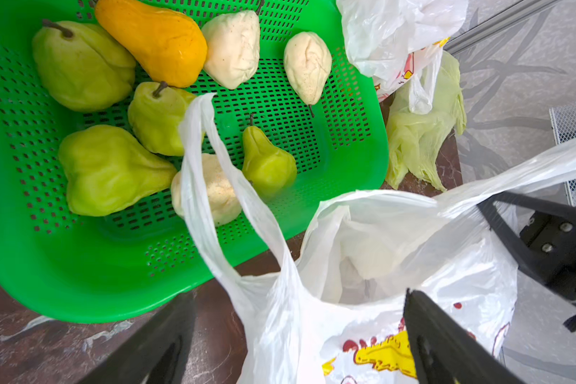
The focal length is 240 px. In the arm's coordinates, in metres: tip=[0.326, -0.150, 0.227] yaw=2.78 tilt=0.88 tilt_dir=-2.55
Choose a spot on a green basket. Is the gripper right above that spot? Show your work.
Green basket: at (90, 270)
Where the gripper would land: (252, 282)
Error right in the picture ≈ -0.078 m
Error up in the picture ≈ -0.001 m
Picture right, in the arm's axes = (cos(yaw), sin(yaw)) = (cos(2.78), sin(2.78)) = (-0.935, 0.354)
Picture up, in the arm's axes = (-sin(yaw), cos(yaw)) = (-0.354, -0.935)
Move = error right × picture right + error up × picture up = -0.078 × (-0.935, 0.354) + (-0.001) × (-0.354, -0.935) = (0.073, -0.027) m
New position = tip + move = (0.326, -0.150) + (0.073, -0.027) = (0.399, -0.177) m
Length of the move = √(0.073² + (-0.027)²) = 0.078 m
Lined up (within 0.02 m)? 0.078 ≥ 0.02, so no
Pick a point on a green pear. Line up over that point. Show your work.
Green pear: at (85, 65)
Where the gripper would land: (252, 282)
Error right in the picture ≈ -0.099 m
Error up in the picture ≈ 0.141 m
Picture right, in the arm's axes = (cos(yaw), sin(yaw)) = (cos(2.78), sin(2.78)) = (-0.935, 0.354)
Picture up, in the arm's axes = (-sin(yaw), cos(yaw)) = (-0.354, -0.935)
Move = error right × picture right + error up × picture up = -0.099 × (-0.935, 0.354) + 0.141 × (-0.354, -0.935) = (0.043, -0.167) m
New position = tip + move = (0.326, -0.150) + (0.043, -0.167) = (0.369, -0.317) m
Length of the move = √(0.043² + (-0.167)²) = 0.172 m
Lined up before the move (within 0.02 m)? 0.172 ≥ 0.02, so no
